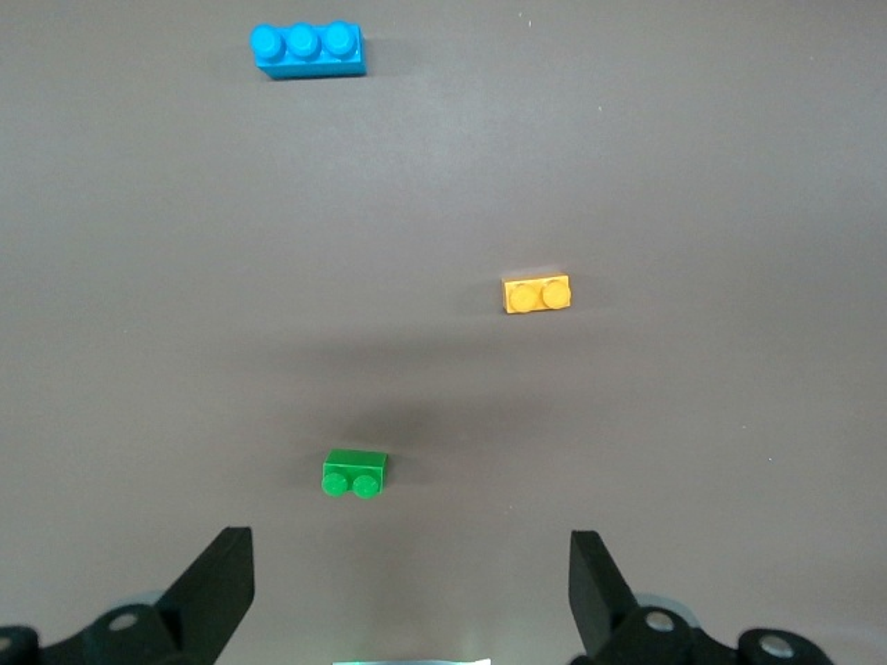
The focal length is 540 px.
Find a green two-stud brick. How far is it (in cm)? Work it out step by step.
Position in the image: (356, 473)
Edge pixels: (322, 471), (384, 476)
Apparent span = sqrt((384 - 322)**2 + (476 - 471)**2) = 62 px
Physical span ~ 6.6 cm
Depth = focal length * physical span / apparent span = 540 * 6.6 / 62 = 57.5 cm
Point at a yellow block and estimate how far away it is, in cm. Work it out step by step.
Position in the image: (534, 294)
Edge pixels: (504, 297), (572, 291)
Apparent span = sqrt((572 - 504)**2 + (297 - 291)**2) = 68 px
Physical span ~ 6.5 cm
Depth = focal length * physical span / apparent span = 540 * 6.5 / 68 = 51.6 cm
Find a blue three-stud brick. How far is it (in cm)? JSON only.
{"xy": [308, 49], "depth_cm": 46.6}
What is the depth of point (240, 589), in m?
0.150
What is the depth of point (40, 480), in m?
0.602
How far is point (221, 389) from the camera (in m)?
0.582
